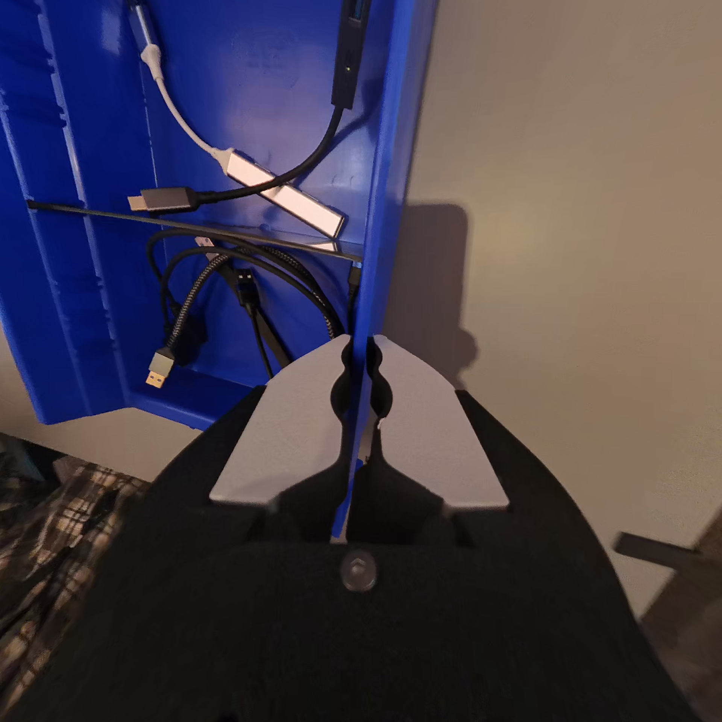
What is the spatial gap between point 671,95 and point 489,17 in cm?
9.0

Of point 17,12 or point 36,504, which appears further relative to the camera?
point 36,504

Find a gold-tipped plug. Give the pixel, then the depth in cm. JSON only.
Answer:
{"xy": [160, 371], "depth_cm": 23.6}

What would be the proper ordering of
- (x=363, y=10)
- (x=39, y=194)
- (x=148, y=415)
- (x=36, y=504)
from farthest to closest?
(x=36, y=504) → (x=148, y=415) → (x=39, y=194) → (x=363, y=10)

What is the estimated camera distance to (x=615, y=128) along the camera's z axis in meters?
0.145

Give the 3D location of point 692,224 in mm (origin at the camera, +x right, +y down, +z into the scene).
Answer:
(164, -68, 150)

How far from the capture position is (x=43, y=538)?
40.9 cm

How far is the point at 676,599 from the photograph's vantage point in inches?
41.19

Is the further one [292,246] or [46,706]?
[292,246]

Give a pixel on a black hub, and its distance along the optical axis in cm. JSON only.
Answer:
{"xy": [348, 58], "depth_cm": 13.2}

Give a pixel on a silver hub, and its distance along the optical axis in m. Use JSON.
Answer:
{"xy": [285, 191], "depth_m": 0.189}

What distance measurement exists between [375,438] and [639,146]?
19.1 cm

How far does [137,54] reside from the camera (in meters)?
0.190

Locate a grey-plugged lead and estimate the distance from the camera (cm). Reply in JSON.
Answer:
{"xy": [164, 203], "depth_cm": 18.2}

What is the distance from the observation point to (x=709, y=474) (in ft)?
0.622

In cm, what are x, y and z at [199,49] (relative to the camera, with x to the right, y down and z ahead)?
(-9.7, -18.8, 18.2)

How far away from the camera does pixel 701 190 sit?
5.70 inches

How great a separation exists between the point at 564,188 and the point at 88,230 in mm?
282

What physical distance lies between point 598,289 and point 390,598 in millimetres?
196

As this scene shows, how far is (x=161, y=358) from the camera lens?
231 millimetres

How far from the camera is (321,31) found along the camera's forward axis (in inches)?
6.40

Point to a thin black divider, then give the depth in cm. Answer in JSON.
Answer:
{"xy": [197, 227], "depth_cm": 16.9}
